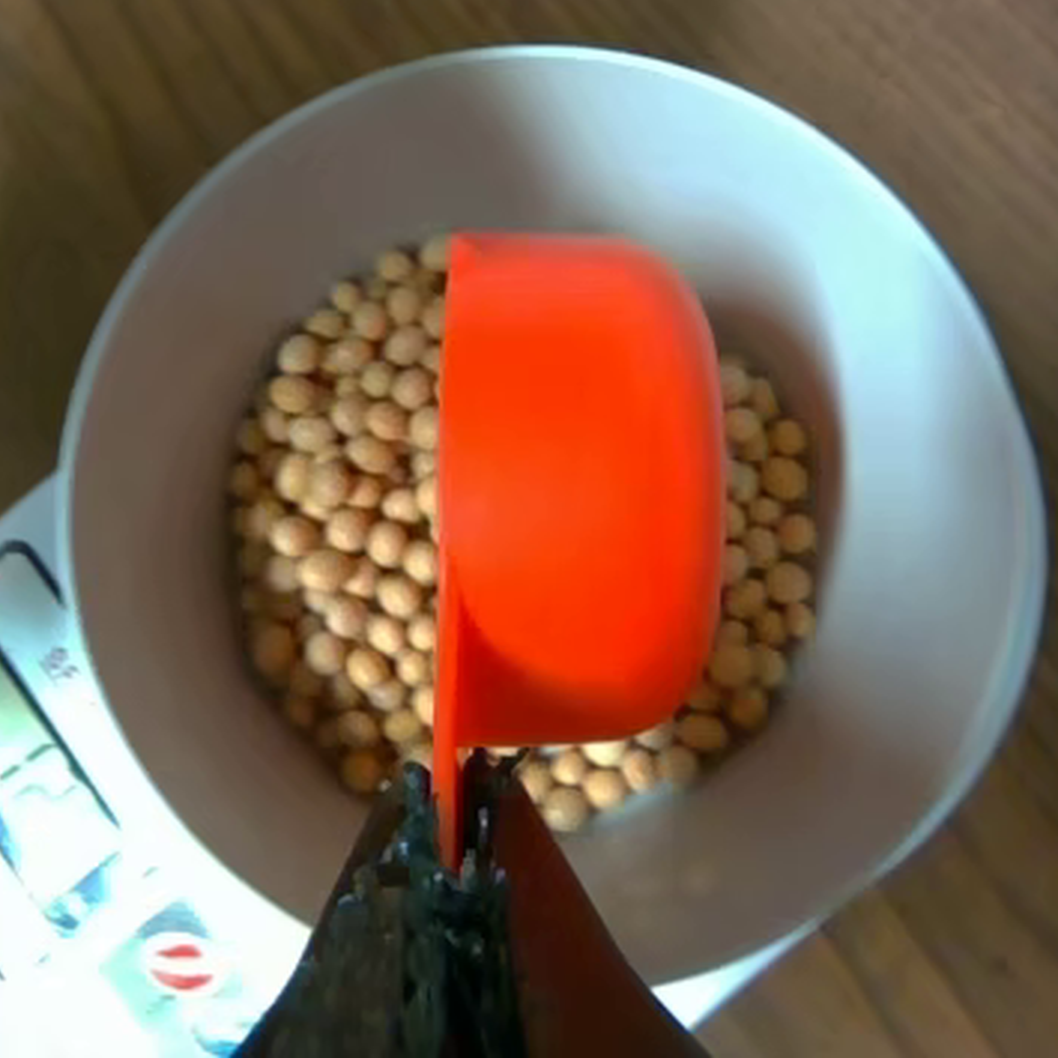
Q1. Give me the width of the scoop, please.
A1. 2.7 cm

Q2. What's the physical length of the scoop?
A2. 5.4 cm

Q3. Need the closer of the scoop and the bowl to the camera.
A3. the scoop

